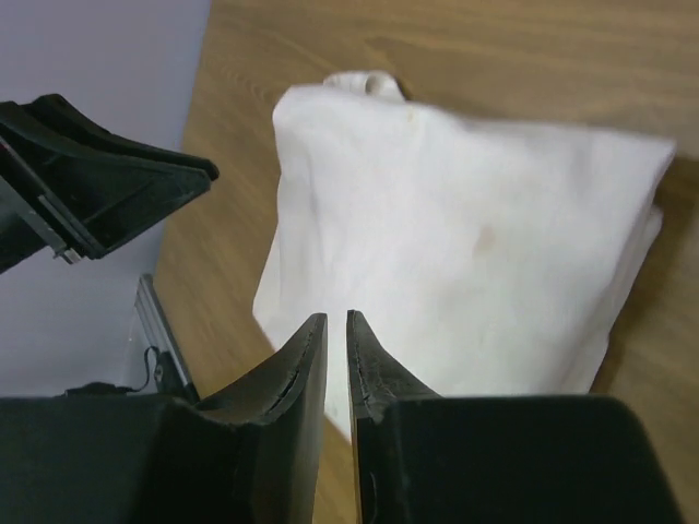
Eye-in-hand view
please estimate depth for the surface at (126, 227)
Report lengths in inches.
~11.1 in
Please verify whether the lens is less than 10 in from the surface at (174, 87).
No
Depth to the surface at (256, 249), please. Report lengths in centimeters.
~46.9 cm
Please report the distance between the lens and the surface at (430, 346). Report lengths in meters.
~0.237 m
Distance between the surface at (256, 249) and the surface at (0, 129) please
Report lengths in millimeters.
~254 mm
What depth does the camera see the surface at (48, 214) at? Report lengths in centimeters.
~25.9 cm
